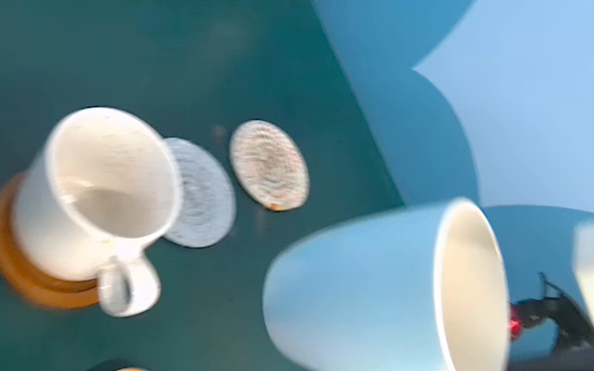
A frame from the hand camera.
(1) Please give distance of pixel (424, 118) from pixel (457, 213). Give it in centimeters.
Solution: ~52.4 cm
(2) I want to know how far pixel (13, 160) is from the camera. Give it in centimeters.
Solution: ~37.7 cm
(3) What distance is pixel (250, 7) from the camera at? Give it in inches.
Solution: ~25.9 in
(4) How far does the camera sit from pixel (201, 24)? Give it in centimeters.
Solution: ~58.4 cm
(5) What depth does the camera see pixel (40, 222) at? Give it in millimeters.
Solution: ~304 mm
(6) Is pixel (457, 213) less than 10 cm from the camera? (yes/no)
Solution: no
